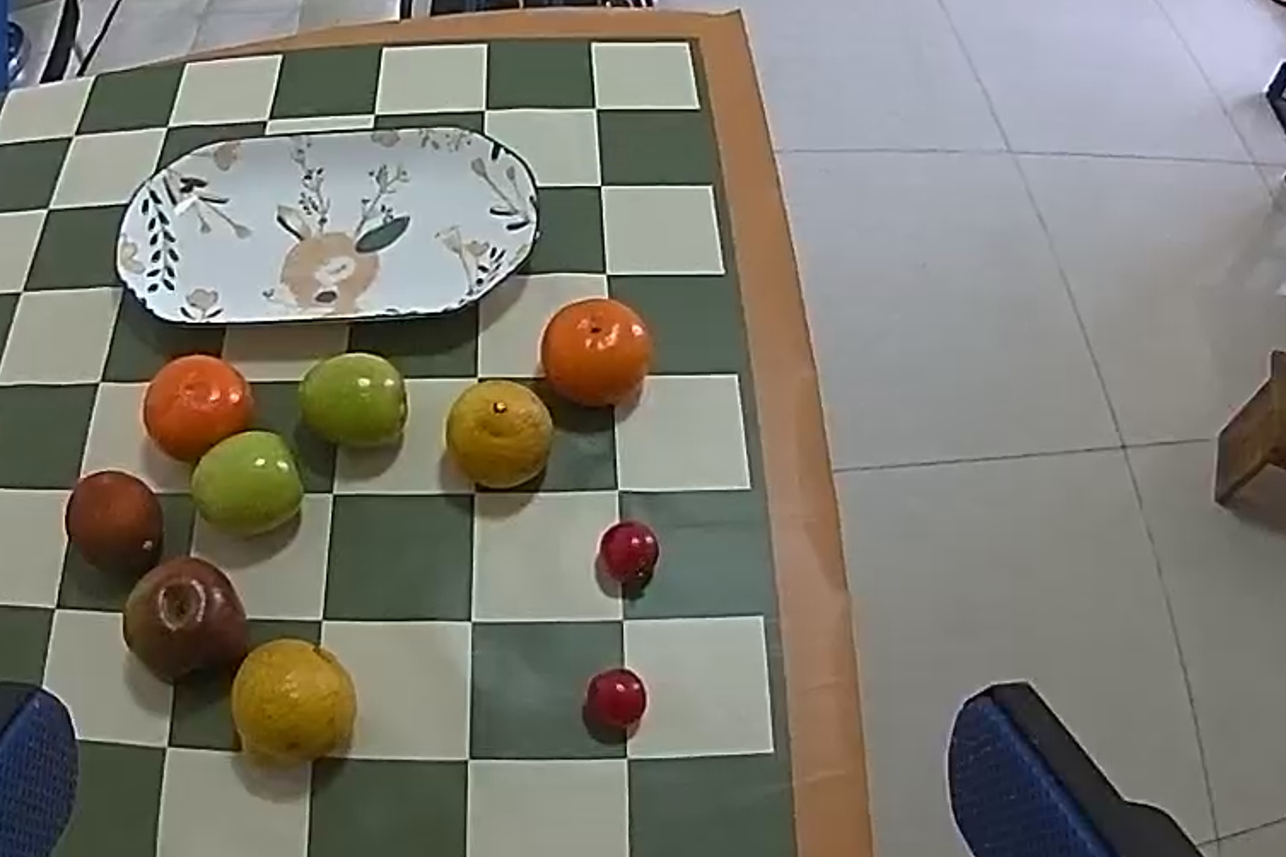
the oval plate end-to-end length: 280mm
